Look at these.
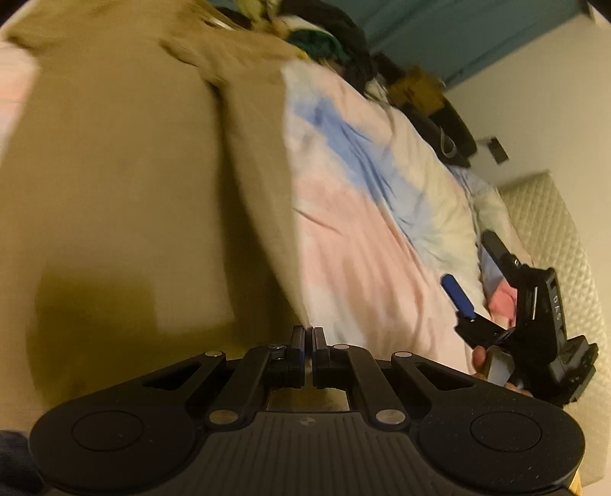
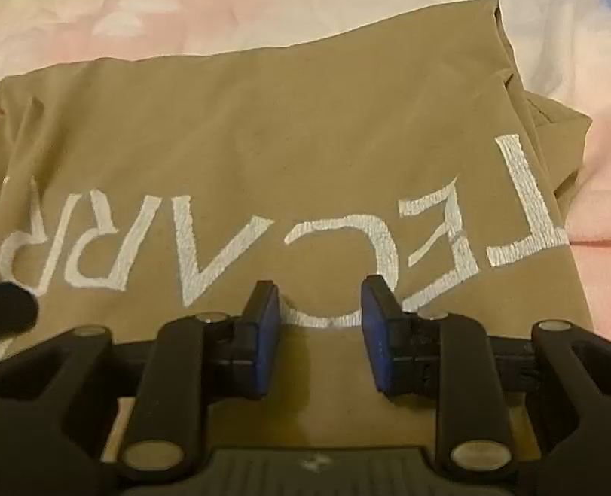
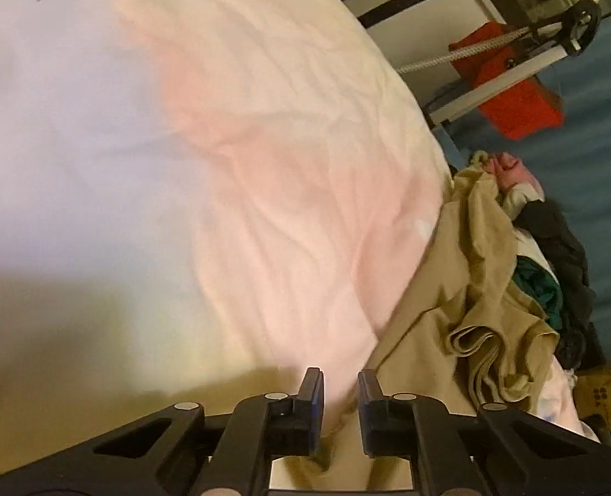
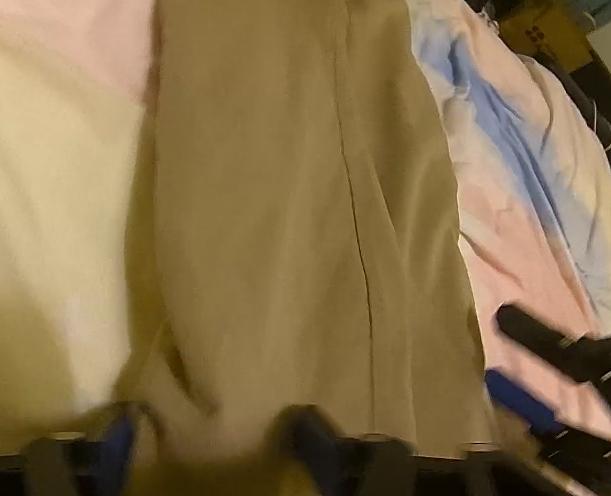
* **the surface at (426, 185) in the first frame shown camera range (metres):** 0.623
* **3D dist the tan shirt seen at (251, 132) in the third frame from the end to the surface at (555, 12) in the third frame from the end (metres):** 0.209
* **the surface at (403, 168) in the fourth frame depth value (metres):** 0.270
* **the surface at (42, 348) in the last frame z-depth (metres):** 0.123
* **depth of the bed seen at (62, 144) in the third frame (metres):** 0.159
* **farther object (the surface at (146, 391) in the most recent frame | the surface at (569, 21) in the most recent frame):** surface at (569, 21) in the most recent frame
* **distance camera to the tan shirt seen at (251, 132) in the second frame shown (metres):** 0.212
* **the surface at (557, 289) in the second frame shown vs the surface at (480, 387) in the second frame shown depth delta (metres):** 0.058
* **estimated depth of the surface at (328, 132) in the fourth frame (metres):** 0.235
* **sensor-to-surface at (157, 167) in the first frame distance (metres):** 0.204
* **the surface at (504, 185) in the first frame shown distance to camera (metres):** 1.238
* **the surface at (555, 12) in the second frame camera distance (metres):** 0.289
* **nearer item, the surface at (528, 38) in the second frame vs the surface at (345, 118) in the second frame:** surface at (345, 118) in the second frame
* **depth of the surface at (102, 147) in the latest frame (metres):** 0.161
